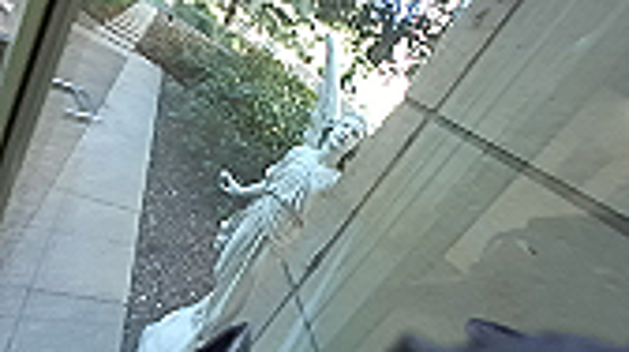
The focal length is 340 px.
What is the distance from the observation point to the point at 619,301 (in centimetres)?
27.5

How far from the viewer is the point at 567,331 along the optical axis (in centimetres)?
29.6
